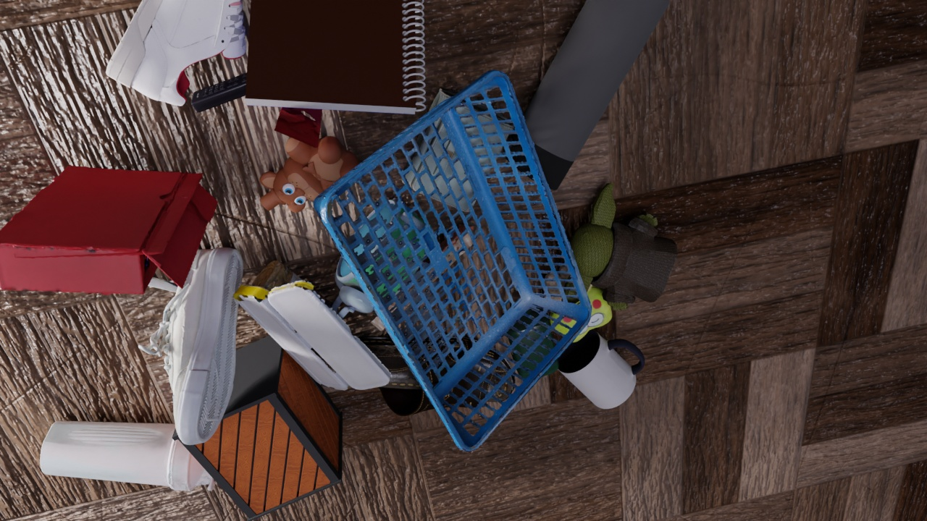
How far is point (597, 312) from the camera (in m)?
0.920
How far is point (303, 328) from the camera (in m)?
0.825
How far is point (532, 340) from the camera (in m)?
0.912
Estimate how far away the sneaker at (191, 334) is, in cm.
80.0
